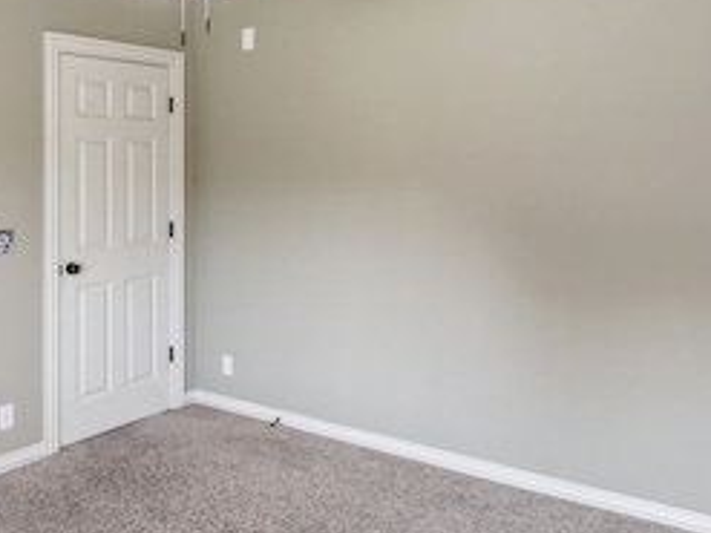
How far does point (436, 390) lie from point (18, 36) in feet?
8.93

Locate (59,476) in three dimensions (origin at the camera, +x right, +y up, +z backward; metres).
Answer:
(-1.43, -0.97, -3.74)

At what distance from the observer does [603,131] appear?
3358mm

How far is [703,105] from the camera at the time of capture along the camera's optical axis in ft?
10.3

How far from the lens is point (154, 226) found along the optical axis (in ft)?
14.6

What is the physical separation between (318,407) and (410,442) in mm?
573

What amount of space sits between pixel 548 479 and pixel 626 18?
6.83ft

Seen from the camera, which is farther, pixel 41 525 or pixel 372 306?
pixel 372 306

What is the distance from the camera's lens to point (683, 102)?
3178 mm

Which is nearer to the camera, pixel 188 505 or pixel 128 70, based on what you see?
pixel 188 505

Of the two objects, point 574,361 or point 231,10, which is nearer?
point 574,361

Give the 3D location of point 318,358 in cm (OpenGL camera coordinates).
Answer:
(-23, -47, -434)

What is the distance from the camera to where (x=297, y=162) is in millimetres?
4238

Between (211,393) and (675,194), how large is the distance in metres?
2.89

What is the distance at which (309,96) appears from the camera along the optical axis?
4.15m

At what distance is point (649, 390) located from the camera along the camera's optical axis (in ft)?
11.2

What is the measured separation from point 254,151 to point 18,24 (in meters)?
1.45

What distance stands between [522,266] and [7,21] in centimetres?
274

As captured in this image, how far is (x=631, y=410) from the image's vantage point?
3.48 meters

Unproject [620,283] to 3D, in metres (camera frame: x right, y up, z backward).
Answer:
(1.12, -0.04, -3.42)

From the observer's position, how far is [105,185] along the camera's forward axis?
4.12 m
